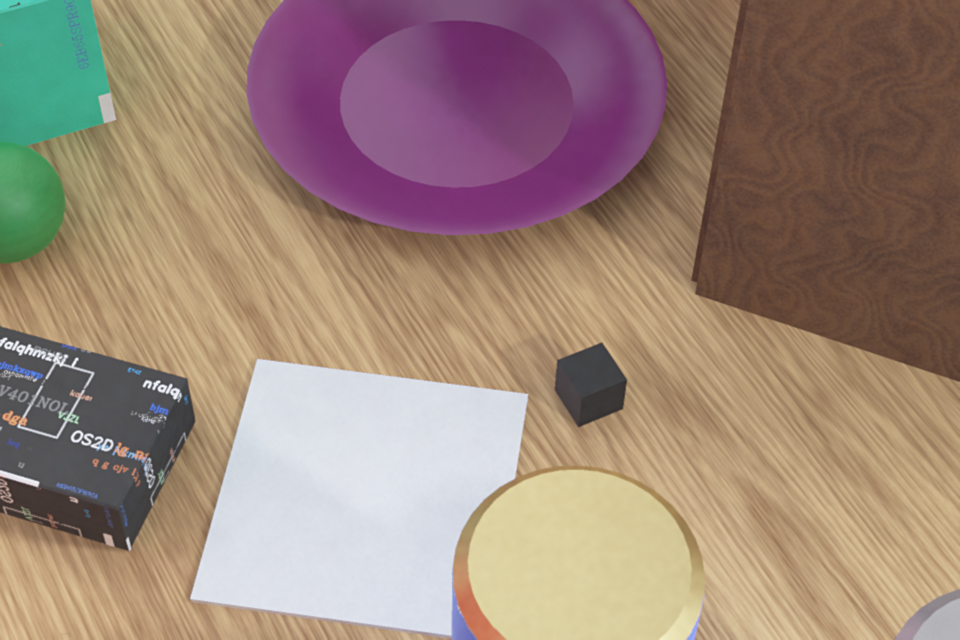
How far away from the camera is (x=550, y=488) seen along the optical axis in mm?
469

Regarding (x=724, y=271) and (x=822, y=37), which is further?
(x=724, y=271)

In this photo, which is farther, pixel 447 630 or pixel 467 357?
pixel 467 357

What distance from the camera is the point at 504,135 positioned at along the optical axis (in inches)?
27.98

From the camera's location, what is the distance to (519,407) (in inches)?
24.85

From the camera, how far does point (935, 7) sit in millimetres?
524

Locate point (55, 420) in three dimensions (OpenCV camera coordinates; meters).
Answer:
(-0.143, 0.034, 0.593)

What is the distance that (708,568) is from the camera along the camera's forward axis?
1.951 ft

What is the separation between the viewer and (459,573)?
45.6cm

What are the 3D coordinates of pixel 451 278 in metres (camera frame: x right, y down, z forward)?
(-0.011, -0.016, 0.670)

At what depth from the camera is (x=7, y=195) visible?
63.8 cm

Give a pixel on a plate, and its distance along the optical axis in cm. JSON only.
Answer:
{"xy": [457, 106], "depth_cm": 72.0}

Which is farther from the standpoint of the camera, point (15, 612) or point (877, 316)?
point (877, 316)

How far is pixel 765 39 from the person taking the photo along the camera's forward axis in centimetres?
55.9

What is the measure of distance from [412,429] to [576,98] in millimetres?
175

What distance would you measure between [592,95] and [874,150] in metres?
0.17

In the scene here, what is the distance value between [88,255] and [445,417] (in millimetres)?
157

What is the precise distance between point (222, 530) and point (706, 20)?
0.32m
